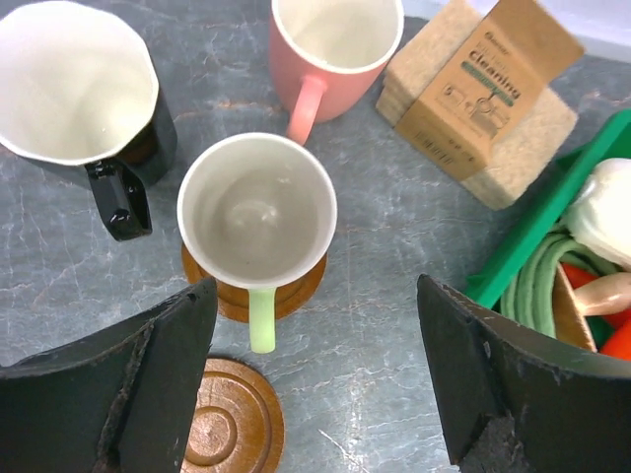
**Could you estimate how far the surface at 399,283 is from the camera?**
Approximately 326 millimetres.

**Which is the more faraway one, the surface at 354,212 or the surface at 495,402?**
The surface at 354,212.

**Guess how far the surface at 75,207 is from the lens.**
Approximately 283 millimetres.

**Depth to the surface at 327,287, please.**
Approximately 315 millimetres.

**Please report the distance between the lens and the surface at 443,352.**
Approximately 118 millimetres.

